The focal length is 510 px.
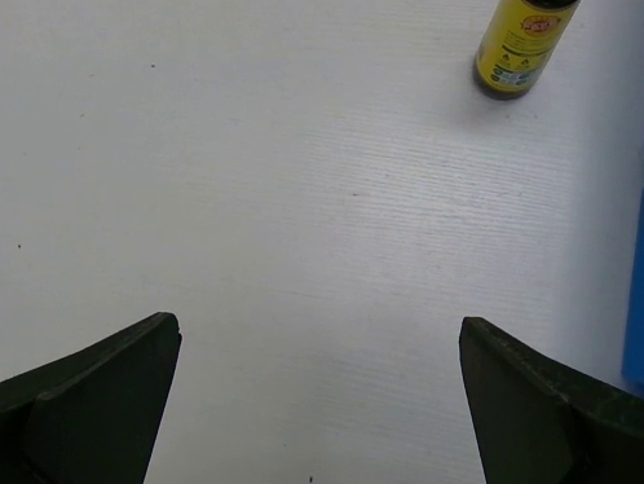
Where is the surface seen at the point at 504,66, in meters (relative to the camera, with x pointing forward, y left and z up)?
(0.312, -0.112, 0.107)

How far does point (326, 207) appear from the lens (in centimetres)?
35.4

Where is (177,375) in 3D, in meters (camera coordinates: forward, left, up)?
(0.350, 0.100, -0.093)

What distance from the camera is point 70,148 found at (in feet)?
1.261

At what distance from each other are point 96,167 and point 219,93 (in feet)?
0.347

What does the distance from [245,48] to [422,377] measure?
10.43 inches

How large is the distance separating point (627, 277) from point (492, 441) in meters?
0.262

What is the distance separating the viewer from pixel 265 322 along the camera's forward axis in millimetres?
347

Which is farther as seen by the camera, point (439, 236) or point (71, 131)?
point (71, 131)

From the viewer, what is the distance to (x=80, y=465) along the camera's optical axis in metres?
0.094

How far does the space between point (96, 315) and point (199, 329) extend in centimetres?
7.8

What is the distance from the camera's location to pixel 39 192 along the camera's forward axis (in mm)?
383

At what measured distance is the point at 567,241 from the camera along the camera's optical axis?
33.1 centimetres

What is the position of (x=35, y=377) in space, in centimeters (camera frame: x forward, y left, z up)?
(9.6, 5.4, -2.6)

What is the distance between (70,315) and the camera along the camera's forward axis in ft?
1.199

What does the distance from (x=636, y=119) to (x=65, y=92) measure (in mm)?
410

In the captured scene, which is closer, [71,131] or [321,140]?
[321,140]

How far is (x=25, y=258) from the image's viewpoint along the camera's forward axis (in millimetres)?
376

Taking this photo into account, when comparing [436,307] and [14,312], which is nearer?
[436,307]

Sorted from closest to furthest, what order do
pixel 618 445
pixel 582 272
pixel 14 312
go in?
pixel 618 445 → pixel 582 272 → pixel 14 312

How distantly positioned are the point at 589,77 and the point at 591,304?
0.508ft

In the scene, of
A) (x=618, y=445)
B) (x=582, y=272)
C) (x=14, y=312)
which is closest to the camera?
(x=618, y=445)

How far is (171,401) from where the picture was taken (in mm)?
347
